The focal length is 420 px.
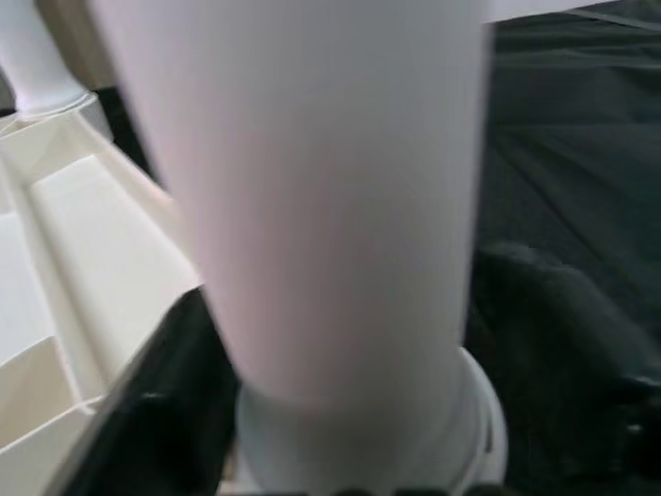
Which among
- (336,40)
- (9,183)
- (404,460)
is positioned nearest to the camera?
(336,40)

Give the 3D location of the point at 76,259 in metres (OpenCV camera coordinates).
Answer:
(-0.121, 0.008, 0.197)

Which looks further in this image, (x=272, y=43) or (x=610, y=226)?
(x=610, y=226)

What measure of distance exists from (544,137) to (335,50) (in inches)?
9.97

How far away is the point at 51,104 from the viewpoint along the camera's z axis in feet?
0.985

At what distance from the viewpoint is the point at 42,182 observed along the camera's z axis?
258mm

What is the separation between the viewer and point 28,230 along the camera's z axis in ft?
0.675

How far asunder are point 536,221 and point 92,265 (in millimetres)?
204

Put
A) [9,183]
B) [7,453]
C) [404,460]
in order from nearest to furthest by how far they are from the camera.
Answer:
[404,460]
[7,453]
[9,183]

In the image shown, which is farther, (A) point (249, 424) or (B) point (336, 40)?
(A) point (249, 424)

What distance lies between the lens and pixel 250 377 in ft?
0.209

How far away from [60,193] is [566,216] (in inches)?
10.73

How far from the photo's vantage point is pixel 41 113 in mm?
296

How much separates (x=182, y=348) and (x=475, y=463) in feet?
0.164

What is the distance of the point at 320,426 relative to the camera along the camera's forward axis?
0.062 metres

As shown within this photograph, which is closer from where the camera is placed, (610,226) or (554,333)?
(554,333)

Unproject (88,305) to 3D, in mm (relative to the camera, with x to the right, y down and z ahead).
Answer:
(-102, 26, 174)

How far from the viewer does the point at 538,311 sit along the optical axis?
0.066m

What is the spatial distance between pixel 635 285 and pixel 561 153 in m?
0.116

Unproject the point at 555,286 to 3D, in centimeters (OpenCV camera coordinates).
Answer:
(3.5, 0.7, 6.5)

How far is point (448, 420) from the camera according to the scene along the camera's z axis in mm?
67

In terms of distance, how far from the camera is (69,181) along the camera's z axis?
25.5 cm

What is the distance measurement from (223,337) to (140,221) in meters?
0.175
